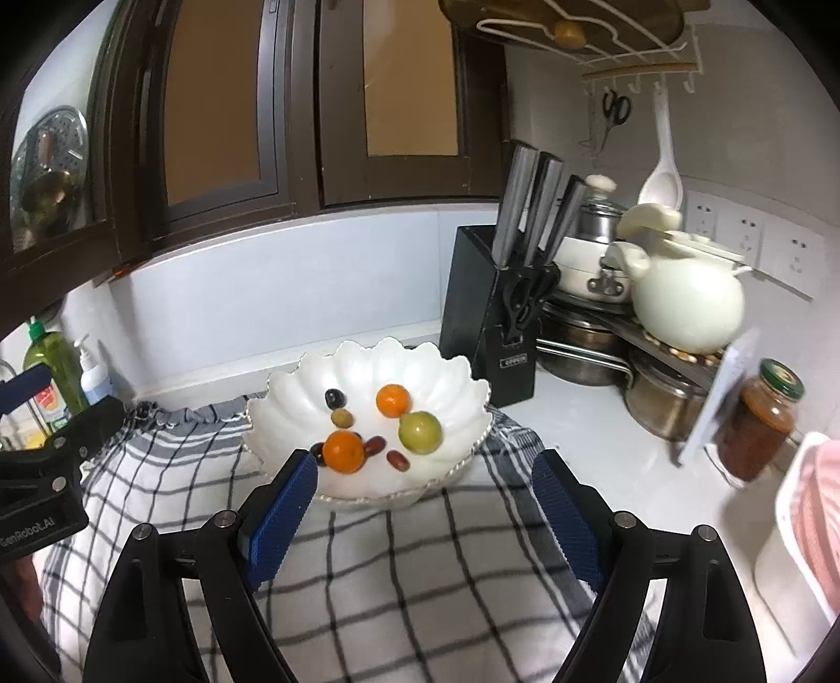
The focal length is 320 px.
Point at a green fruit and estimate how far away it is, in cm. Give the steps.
Location: (419, 432)
Opposite edges: (398, 433), (442, 433)
Apparent span = 442 - 398 = 44 px
Physical span ≈ 4.9 cm
Depth = focal length × physical span / apparent span = 320 × 4.9 / 44 = 35.6 cm
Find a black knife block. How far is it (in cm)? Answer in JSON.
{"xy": [483, 316], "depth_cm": 37.2}
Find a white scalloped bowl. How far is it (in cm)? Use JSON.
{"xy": [431, 368], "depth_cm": 44.7}
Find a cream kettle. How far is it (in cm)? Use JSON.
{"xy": [688, 300], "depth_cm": 25.6}
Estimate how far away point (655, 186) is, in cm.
31.4
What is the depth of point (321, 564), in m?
0.245
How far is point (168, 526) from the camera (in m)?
0.250
